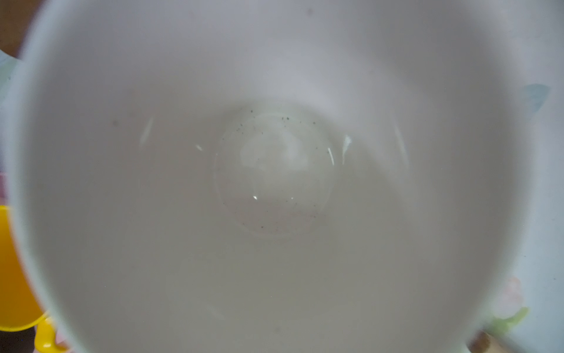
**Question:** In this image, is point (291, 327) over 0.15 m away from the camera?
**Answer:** No

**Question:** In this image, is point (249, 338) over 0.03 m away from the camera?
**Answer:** Yes

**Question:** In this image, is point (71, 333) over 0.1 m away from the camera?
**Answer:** No

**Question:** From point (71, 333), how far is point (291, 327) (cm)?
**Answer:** Around 5.8 cm

